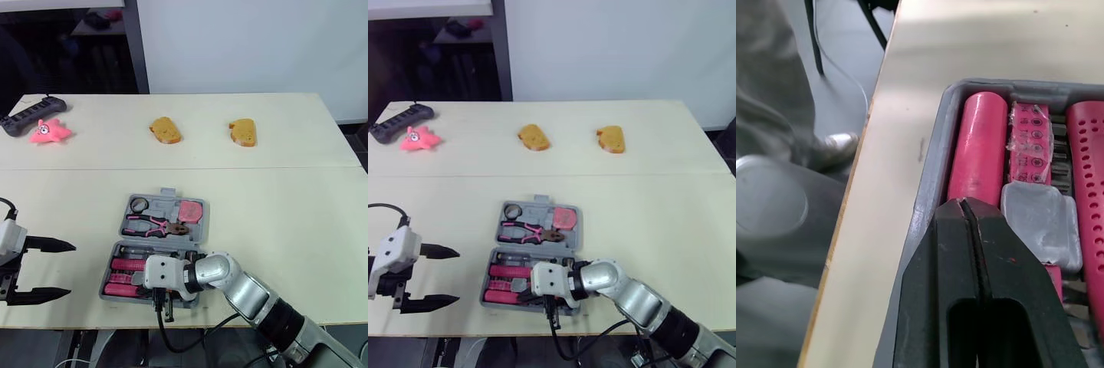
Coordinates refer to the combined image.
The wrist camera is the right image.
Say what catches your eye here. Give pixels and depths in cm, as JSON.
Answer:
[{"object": "smooth handle", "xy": [977, 146], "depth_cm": 11.4}]

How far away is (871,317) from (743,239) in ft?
0.60

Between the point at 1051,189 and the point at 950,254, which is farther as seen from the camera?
the point at 1051,189

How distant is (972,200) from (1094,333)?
0.05 meters

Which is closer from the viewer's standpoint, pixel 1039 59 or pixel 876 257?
pixel 876 257

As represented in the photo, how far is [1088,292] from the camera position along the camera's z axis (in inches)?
3.61

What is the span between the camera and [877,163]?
0.433 feet

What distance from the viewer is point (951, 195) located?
0.11 m

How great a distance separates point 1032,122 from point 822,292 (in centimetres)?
10.3

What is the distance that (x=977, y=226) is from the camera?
0.08m

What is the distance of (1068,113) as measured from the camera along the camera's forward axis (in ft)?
0.41

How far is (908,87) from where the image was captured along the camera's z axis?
15.8 centimetres

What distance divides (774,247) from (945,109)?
0.625 feet

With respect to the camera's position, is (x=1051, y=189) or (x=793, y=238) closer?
(x=1051, y=189)

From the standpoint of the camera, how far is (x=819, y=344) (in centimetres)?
9.6

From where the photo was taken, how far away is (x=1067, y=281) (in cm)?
9.6

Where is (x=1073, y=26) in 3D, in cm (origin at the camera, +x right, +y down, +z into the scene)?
(9.0, -9.3, 17.1)

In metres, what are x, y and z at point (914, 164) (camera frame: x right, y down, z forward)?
(-0.002, -0.008, 0.129)
